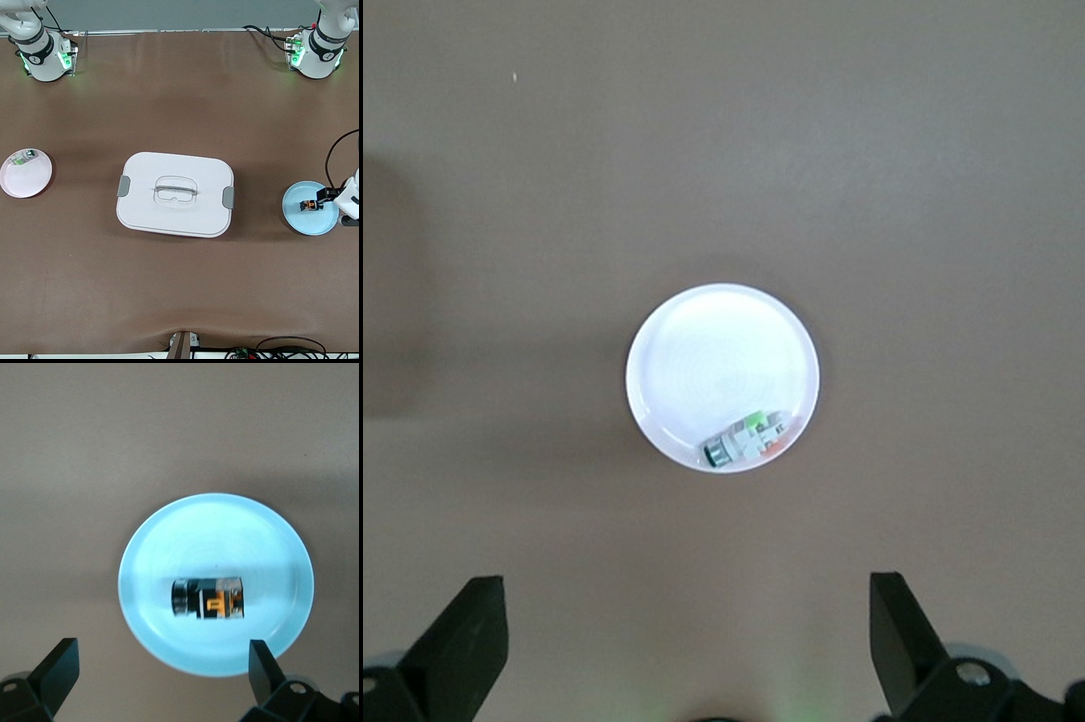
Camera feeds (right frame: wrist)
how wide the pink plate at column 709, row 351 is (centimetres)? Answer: Around 18.7 centimetres, I'd say.
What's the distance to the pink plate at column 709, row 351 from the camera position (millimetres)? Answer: That's 603 millimetres.
